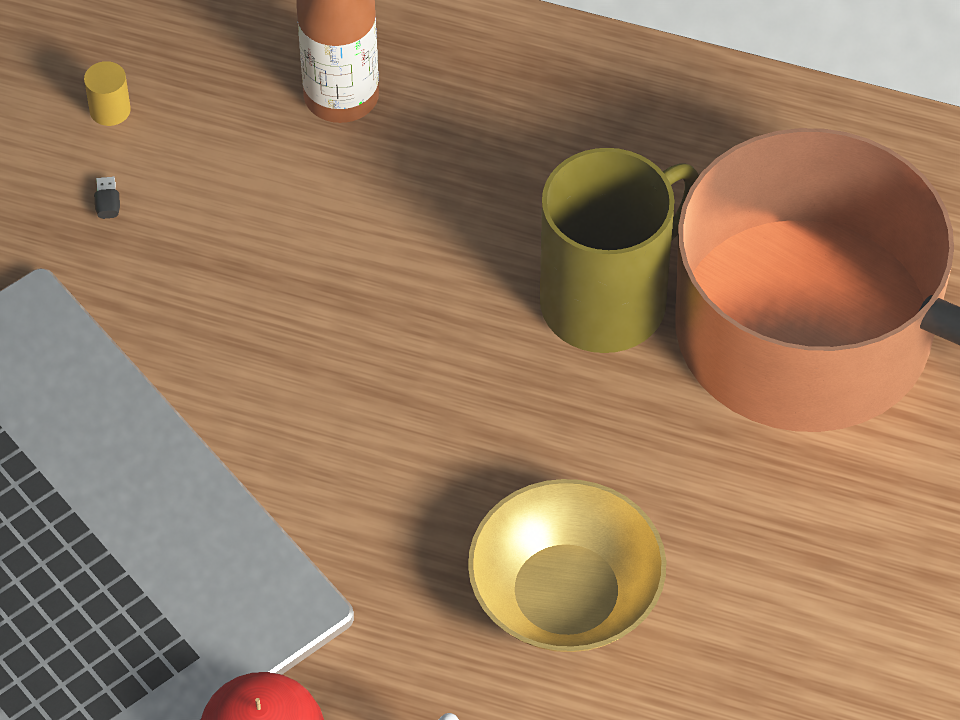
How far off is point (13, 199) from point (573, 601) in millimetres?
476

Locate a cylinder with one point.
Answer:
(107, 93)

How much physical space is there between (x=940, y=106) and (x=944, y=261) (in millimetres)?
198

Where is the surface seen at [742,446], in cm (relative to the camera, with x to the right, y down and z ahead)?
(16.4, 5.4, 200.3)

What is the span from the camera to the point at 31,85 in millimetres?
2165

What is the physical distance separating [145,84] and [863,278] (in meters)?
0.502

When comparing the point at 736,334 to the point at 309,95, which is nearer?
the point at 736,334

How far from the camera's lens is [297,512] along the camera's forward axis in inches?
77.84

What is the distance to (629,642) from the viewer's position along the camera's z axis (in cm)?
192.6

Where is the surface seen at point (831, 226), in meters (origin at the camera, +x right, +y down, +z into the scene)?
(0.230, -0.087, 2.092)

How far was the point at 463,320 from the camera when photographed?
6.747ft

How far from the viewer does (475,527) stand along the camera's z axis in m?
1.971

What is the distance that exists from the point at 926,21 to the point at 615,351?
1.443m

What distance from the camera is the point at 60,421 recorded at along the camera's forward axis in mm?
2000

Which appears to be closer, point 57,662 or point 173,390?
point 57,662

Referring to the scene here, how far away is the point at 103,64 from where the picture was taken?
2.130 metres

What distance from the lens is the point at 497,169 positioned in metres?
2.124

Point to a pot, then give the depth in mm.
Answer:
[812, 278], 2069 mm
